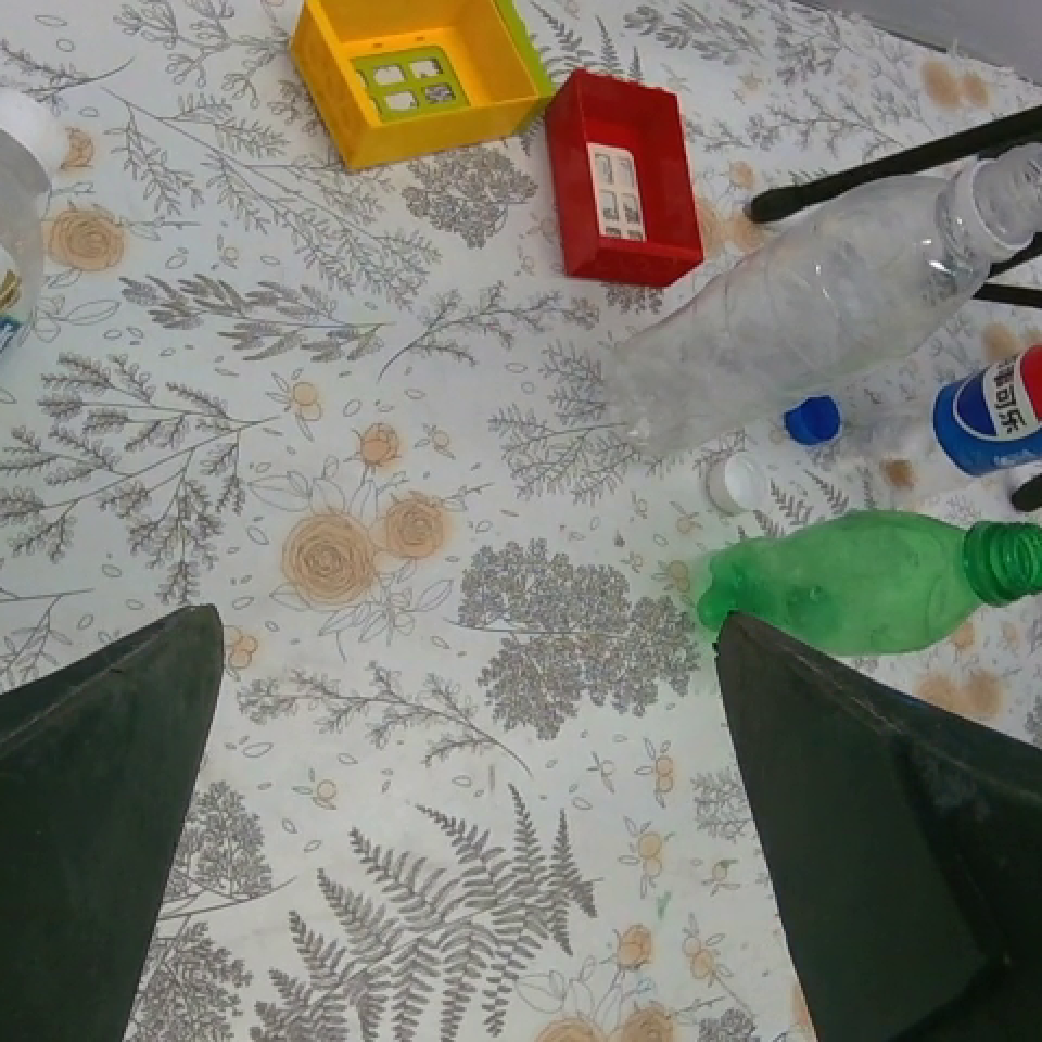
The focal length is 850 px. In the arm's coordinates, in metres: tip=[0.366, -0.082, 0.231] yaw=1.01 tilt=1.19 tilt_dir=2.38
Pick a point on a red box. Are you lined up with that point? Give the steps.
Red box: pixel (598, 109)
Spot straight below the gripper: (243, 701)
Error right in the picture ≈ 0.157 m
Error up in the picture ≈ 0.311 m
Picture right, in the arm's axes = (cos(yaw), sin(yaw)) = (cos(1.01), sin(1.01)) = (0.532, 0.847)
Picture up, in the arm's axes = (-sin(yaw), cos(yaw)) = (-0.847, 0.532)
Move = error right × picture right + error up × picture up = 0.157 × (0.532, 0.847) + 0.311 × (-0.847, 0.532) = (-0.180, 0.298) m
Goal = tip + move = (0.366, -0.082) + (-0.180, 0.298) = (0.186, 0.216) m
Length of the move = √((-0.180)² + 0.298²) = 0.348 m
Lined up (within 0.02 m)? 0.348 ≥ 0.02, so no
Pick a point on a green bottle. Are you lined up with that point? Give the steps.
Green bottle: pixel (869, 580)
Spot straight below the gripper: (243, 701)
Error right in the picture ≈ 0.218 m
Error up in the picture ≈ 0.046 m
Picture right, in the arm's axes = (cos(yaw), sin(yaw)) = (cos(1.01), sin(1.01)) = (0.532, 0.847)
Picture up, in the arm's axes = (-sin(yaw), cos(yaw)) = (-0.847, 0.532)
Move = error right × picture right + error up × picture up = 0.218 × (0.532, 0.847) + 0.046 × (-0.847, 0.532) = (0.077, 0.209) m
Goal = tip + move = (0.366, -0.082) + (0.077, 0.209) = (0.443, 0.127) m
Length of the move = √(0.077² + 0.209²) = 0.223 m
Lined up (within 0.02 m)? 0.223 ≥ 0.02, so no
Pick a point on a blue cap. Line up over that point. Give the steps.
Blue cap: pixel (815, 422)
Spot straight below the gripper: (243, 701)
Error right in the picture ≈ 0.298 m
Error up in the picture ≈ 0.160 m
Picture right, in the arm's axes = (cos(yaw), sin(yaw)) = (cos(1.01), sin(1.01)) = (0.532, 0.847)
Picture up, in the arm's axes = (-sin(yaw), cos(yaw)) = (-0.847, 0.532)
Move = error right × picture right + error up × picture up = 0.298 × (0.532, 0.847) + 0.160 × (-0.847, 0.532) = (0.023, 0.338) m
Goal = tip + move = (0.366, -0.082) + (0.023, 0.338) = (0.389, 0.256) m
Length of the move = √(0.023² + 0.338²) = 0.339 m
Lined up before the move (within 0.02 m)? 0.339 ≥ 0.02, so no
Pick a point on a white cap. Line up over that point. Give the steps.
White cap: pixel (5, 118)
Spot straight below the gripper: (243, 701)
Error right in the picture ≈ -0.104 m
Error up in the picture ≈ 0.188 m
Picture right, in the arm's axes = (cos(yaw), sin(yaw)) = (cos(1.01), sin(1.01)) = (0.532, 0.847)
Picture up, in the arm's axes = (-sin(yaw), cos(yaw)) = (-0.847, 0.532)
Move = error right × picture right + error up × picture up = -0.104 × (0.532, 0.847) + 0.188 × (-0.847, 0.532) = (-0.215, 0.012) m
Goal = tip + move = (0.366, -0.082) + (-0.215, 0.012) = (0.151, -0.070) m
Length of the move = √((-0.215)² + 0.012²) = 0.215 m
Lined up before the move (within 0.02 m)? 0.215 ≥ 0.02, so no
